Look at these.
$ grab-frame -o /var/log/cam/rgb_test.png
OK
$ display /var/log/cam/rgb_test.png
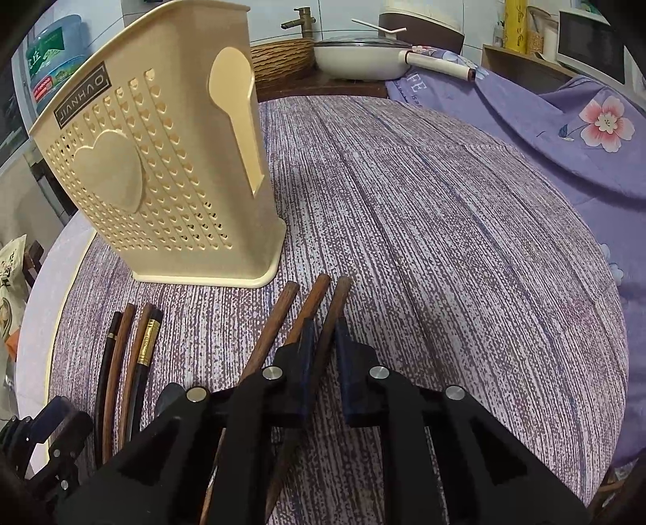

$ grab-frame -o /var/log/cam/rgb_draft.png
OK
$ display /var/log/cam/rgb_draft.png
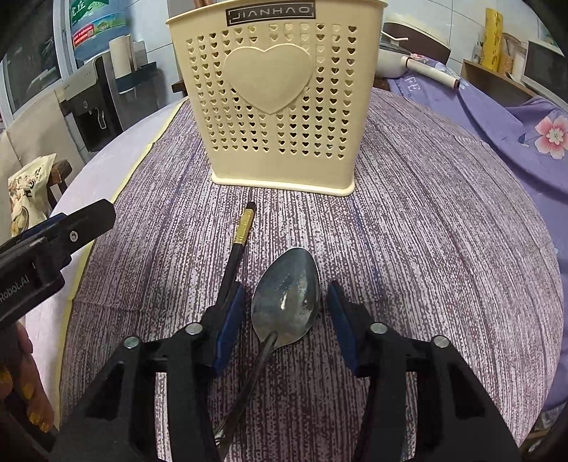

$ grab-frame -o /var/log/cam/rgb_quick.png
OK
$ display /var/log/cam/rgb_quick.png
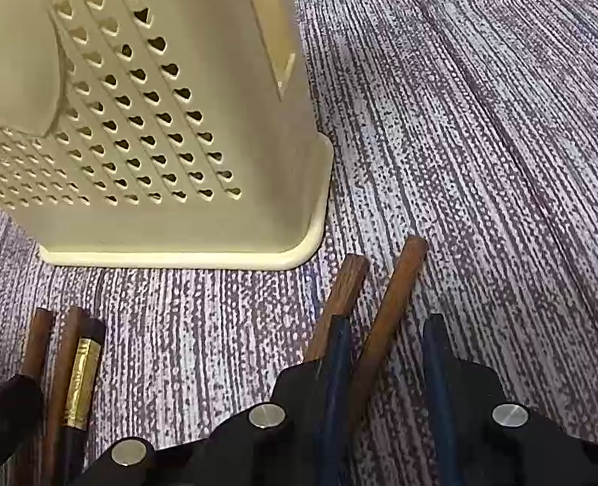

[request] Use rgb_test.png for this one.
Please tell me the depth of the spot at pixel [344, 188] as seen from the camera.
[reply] Around 211 mm.
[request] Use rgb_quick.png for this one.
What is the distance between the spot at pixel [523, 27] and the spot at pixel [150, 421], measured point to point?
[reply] Around 247 mm.
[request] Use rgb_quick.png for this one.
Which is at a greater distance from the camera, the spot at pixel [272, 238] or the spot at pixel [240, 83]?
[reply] The spot at pixel [272, 238].
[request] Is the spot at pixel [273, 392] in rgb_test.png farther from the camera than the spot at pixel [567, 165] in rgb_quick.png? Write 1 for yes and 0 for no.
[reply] 0
